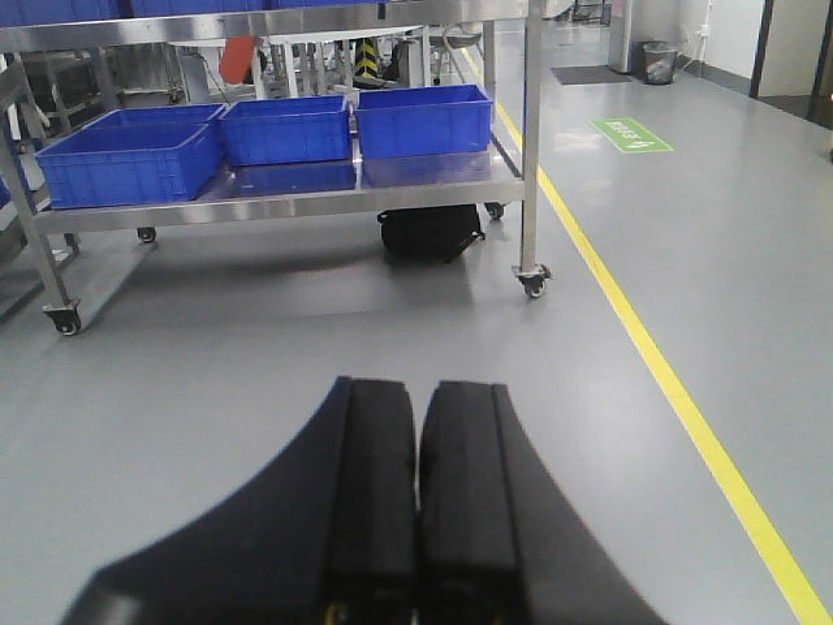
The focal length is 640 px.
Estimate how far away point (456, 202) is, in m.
1.82
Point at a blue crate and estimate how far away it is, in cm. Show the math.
Location: (430, 120)
Edge pixels: (358, 126), (491, 116)
Span in the image = √((491 − 358)² + (126 − 116)²) = 133 px
Real span ≈ 43.7 cm
Distance from the camera = focal length × real span ÷ span in the image = 640 × 43.7 ÷ 133 = 210.3 cm
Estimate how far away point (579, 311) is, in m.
1.91
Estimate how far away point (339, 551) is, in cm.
7.6
